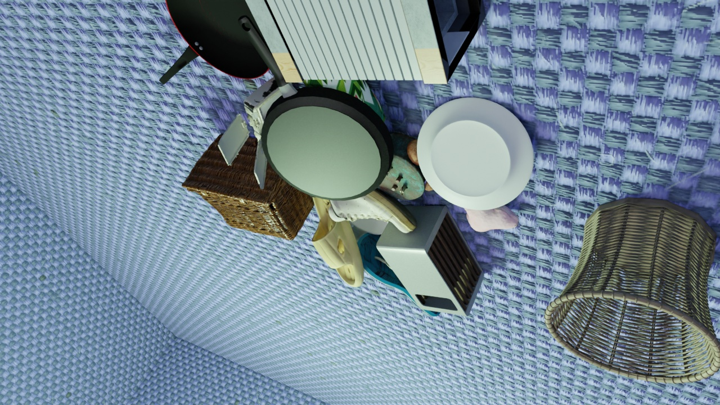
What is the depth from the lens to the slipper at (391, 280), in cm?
118.7
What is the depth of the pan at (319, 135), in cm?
82.5
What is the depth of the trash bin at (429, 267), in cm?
108.5
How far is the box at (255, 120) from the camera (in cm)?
94.3
